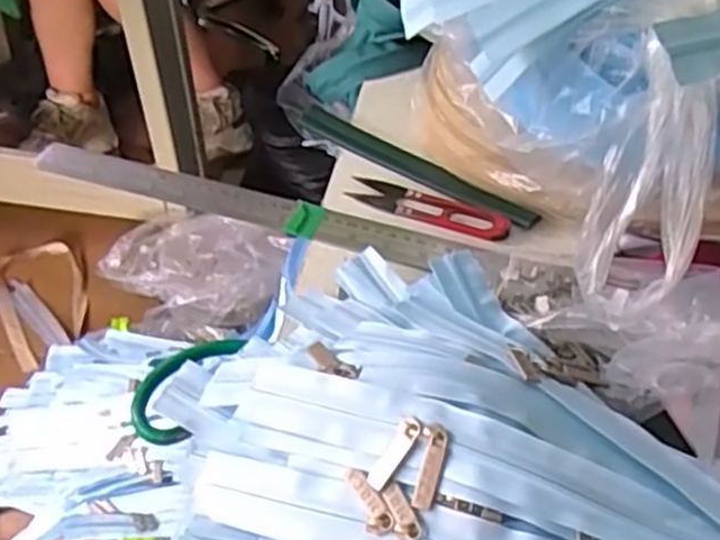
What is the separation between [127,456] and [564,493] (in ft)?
2.371

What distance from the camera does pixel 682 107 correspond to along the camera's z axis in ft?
1.296

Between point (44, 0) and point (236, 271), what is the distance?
58.4 cm

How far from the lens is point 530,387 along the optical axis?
415 mm

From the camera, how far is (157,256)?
4.103ft

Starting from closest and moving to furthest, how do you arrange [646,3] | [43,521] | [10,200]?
[646,3], [43,521], [10,200]

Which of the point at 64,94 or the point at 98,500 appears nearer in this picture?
the point at 98,500

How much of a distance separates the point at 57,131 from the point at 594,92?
4.129 ft

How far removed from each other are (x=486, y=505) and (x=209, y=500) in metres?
0.152

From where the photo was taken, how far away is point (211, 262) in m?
1.217

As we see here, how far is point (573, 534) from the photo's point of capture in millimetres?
363

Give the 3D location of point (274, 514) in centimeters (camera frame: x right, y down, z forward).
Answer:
(-4.3, 12.3, 41.1)

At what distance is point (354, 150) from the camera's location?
61.3cm

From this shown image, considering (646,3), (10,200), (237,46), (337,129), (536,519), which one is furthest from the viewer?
(237,46)

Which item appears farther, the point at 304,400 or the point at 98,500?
the point at 98,500

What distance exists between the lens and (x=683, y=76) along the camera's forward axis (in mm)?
373

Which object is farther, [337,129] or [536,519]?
[337,129]

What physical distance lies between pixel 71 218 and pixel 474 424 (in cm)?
128.9

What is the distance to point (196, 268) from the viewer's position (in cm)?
120.5

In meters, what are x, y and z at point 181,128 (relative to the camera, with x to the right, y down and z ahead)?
(-0.266, -0.211, 1.237)

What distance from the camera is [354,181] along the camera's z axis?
0.591 m

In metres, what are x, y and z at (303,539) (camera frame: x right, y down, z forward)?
(-0.027, 0.131, 0.397)

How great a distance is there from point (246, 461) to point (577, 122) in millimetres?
258
